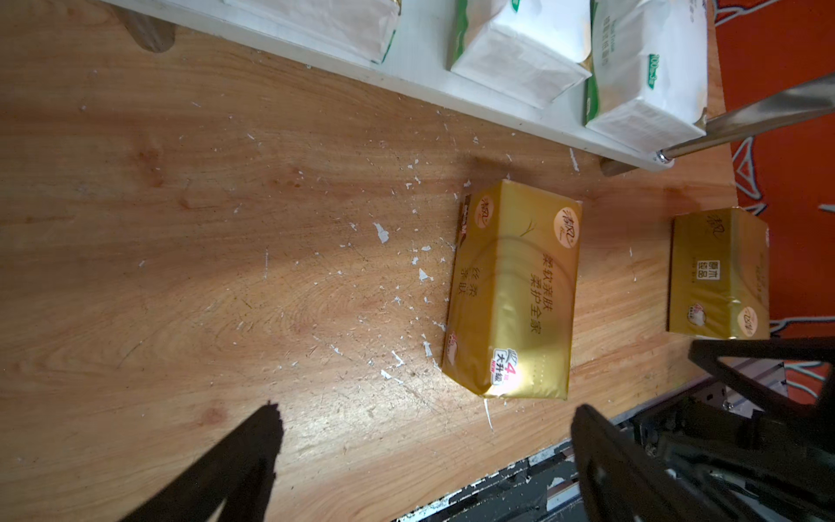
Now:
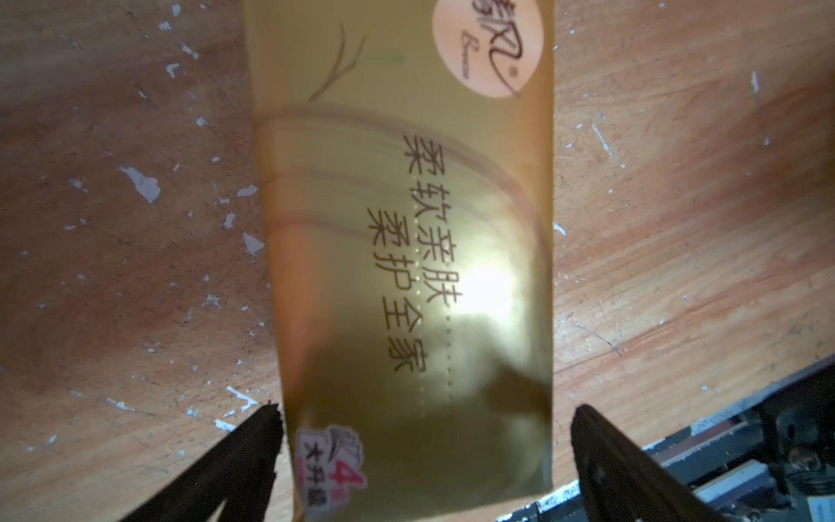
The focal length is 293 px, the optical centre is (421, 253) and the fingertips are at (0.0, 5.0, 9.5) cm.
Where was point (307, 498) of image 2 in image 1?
[494, 377]
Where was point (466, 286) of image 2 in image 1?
[553, 307]
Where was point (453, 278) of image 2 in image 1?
[551, 303]
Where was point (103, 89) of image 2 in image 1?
[377, 186]
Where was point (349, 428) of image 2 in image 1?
[514, 350]
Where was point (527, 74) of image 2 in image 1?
[574, 242]
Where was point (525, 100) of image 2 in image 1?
[573, 249]
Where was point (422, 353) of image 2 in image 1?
[540, 327]
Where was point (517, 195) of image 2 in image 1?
[569, 279]
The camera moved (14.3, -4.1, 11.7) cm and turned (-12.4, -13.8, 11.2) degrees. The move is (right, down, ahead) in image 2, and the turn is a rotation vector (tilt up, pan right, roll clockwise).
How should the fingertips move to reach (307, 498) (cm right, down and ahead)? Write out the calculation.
Same point in image 1: (494, 377)
Lens distortion: small
Without the rotation = (494, 377) rotated by (12.4, 13.8, -11.2) degrees = (586, 292)
Parallax in x = 586 - 307 = 279 px
Pixels from centre = 586 - 421 = 165 px
Depth = (focal length * move right - pixels from centre * move ahead) / parallax = (293 * 14.3 - 165 * 11.7) / 279 = (4189.9 - 1930.5) / 279 = 2259.4 / 279 = 8.1 cm
Right of the camera ~ -3.2 cm
Down from the camera ~ 6.4 cm
From the fingertips = (right, down, depth) - fingertips = (-3.2, 6.4, 8.1) - (0.0, 5.0, 9.5) = (-3.2, 1.4, -1.4) cm
Between the fingers? maybe
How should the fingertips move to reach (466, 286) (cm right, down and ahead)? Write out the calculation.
Same point in image 1: (553, 307)
Lens distortion: small
Without the rotation = (553, 307) rotated by (12.4, 13.8, -11.2) degrees = (652, 208)
Parallax in x = 652 - 466 = 186 px
Pixels from centre = 652 - 421 = 231 px
Depth = (focal length * move right - pixels from centre * move ahead) / parallax = (293 * 14.3 - 231 * 11.7) / 186 = (4189.9 - 2702.7) / 186 = 1487.2 / 186 = 8.0 cm
Right of the camera = (x - centre x) * depth / focal length = (466 - 421) * 8.0 / 293 = 1.2 cm
Down from the camera = (y - centre y) * depth / focal length = (286 - 253) * 8.0 / 293 = 0.9 cm
From the fingertips = (right, down, depth) - fingertips = (1.2, 0.9, 8.0) - (0.0, 5.0, 9.5) = (1.2, -4.1, -1.5) cm
Between the fingers? no
